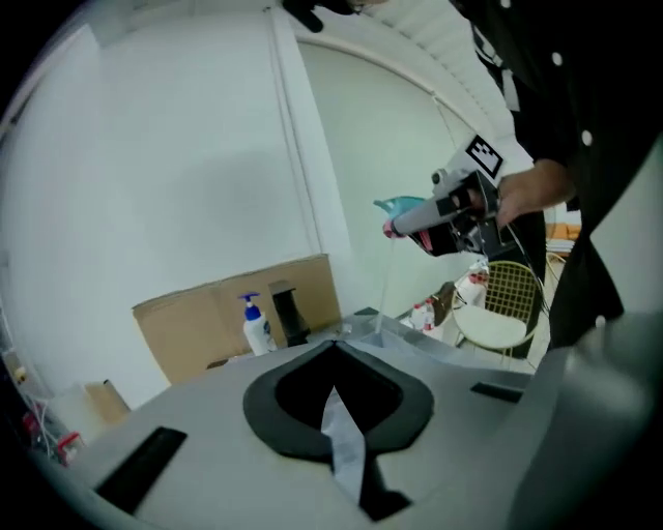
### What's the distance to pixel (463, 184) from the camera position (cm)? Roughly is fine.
I'd estimate 14 centimeters.

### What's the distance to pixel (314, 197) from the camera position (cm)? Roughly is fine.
I'd estimate 44 centimeters.

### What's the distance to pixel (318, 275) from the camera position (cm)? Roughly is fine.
I'd estimate 46 centimeters.

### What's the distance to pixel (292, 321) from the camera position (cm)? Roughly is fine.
I'd estimate 33 centimeters.

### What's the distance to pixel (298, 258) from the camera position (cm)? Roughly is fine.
I'd estimate 46 centimeters.

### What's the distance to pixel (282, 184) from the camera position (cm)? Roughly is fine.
I'd estimate 43 centimeters.

